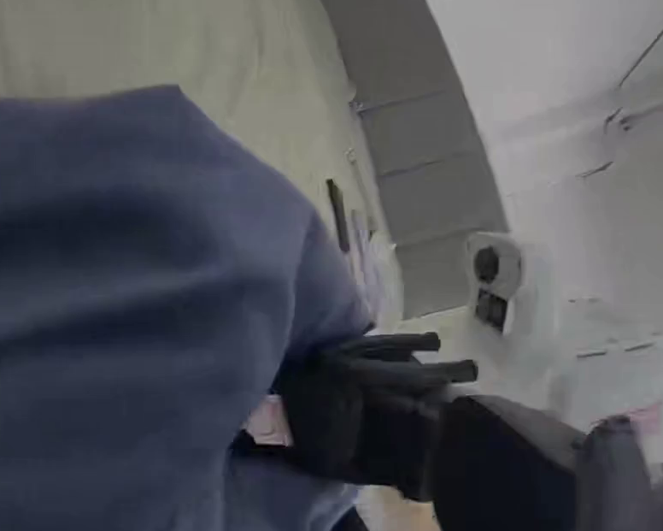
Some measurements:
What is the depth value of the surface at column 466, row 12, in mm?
Its depth is about 2172mm.
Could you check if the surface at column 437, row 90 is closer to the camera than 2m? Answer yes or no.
yes
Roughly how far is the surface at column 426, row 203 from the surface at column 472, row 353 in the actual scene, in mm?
Roughly 919mm in a straight line.
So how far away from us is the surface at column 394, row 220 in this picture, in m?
Estimated at 1.090m.
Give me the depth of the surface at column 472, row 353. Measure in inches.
Depth: 7.8in.
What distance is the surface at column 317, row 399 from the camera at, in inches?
6.9in, roughly.
